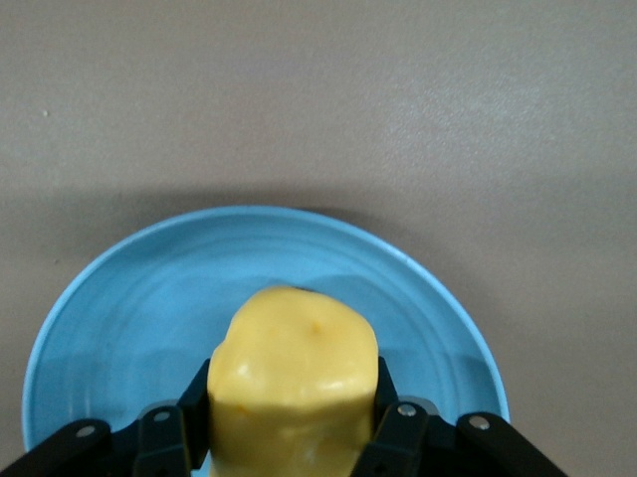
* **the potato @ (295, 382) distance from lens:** 117 mm
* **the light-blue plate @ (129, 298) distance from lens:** 159 mm
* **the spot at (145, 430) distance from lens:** 106 mm
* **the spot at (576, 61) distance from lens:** 145 mm
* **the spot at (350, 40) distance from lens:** 149 mm
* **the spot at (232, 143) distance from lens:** 158 mm
